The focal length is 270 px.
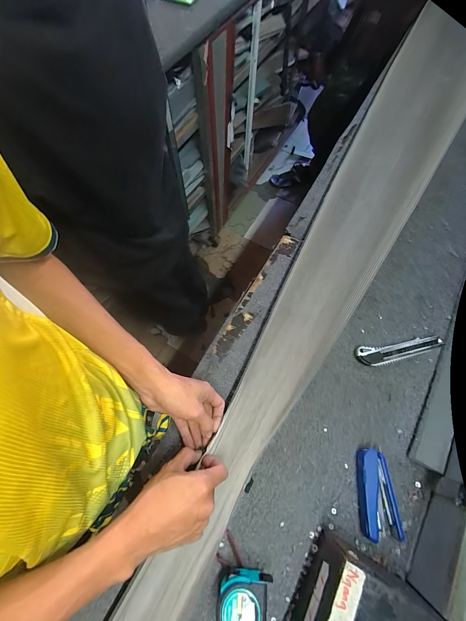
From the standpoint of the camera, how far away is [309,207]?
23.71 inches

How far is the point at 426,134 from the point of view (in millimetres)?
608

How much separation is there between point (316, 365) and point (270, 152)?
5.817 ft

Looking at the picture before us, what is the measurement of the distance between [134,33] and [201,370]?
487mm

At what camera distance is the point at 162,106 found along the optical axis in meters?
0.441

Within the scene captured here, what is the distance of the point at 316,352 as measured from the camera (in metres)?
0.463

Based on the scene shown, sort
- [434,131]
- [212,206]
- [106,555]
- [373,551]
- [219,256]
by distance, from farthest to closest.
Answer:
[219,256], [212,206], [434,131], [373,551], [106,555]

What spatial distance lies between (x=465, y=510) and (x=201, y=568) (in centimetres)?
34.3

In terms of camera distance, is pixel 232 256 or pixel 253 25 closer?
pixel 253 25

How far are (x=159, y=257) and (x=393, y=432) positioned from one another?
633 mm

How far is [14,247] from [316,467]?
1.605 feet

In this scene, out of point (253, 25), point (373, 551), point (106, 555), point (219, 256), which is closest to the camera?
point (106, 555)

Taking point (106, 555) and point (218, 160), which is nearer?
point (106, 555)

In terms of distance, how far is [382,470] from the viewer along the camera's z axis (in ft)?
1.277

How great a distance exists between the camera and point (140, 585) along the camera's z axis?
34.7cm

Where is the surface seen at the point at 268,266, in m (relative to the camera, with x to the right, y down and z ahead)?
(0.073, -0.091, 0.550)

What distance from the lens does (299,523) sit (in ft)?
1.267

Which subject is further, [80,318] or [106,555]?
[80,318]

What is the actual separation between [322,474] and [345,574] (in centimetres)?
11.5

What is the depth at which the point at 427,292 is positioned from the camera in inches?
20.16

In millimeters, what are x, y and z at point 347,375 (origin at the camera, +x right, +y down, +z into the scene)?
(201, 114, 464)

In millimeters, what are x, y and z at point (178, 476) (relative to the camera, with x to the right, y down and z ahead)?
(-66, 202, 323)

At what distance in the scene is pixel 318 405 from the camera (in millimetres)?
441
